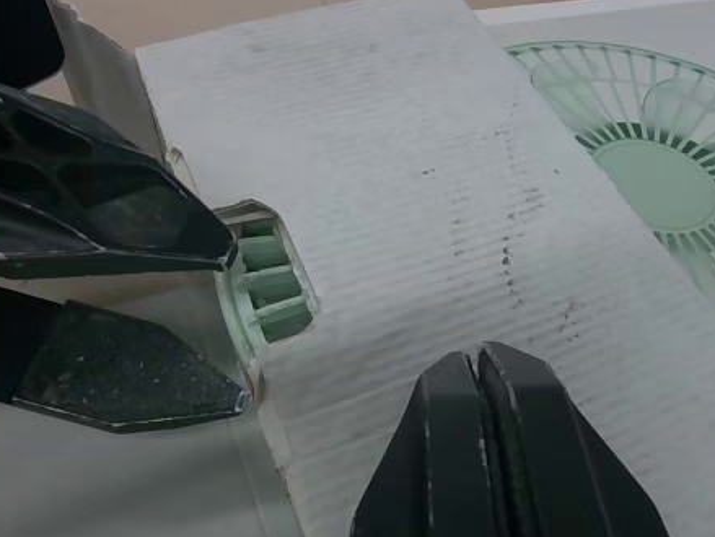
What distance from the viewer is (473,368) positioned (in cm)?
10.0

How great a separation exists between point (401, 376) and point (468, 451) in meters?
0.036

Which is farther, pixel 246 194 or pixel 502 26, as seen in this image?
pixel 502 26

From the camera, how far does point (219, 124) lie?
14.2cm

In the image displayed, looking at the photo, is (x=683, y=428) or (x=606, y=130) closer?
(x=683, y=428)

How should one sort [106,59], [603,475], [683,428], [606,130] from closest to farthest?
[603,475] → [683,428] → [606,130] → [106,59]

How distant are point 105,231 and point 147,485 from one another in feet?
0.289

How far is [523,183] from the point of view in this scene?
5.23 inches

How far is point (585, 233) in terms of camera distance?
12.4 cm

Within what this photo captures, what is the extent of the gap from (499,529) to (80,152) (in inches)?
3.55

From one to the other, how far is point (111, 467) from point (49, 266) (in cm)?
8.8

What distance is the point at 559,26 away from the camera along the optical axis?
0.587 ft

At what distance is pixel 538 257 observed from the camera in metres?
0.120

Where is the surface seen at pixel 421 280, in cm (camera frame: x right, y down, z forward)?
(1.1, 0.3, 11.6)

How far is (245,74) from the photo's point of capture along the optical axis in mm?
153

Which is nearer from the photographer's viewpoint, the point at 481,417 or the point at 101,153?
the point at 481,417

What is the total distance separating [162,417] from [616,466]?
10.5 cm

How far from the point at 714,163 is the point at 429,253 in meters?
0.076

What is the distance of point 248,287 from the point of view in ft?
0.387

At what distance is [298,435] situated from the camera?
0.321 feet

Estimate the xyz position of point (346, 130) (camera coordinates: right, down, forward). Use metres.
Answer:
(-0.002, -0.029, 0.142)

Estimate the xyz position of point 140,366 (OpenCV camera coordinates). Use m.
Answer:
(-0.048, 0.023, 0.149)

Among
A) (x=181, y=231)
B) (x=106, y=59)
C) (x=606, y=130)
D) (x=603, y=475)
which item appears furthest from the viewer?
(x=106, y=59)
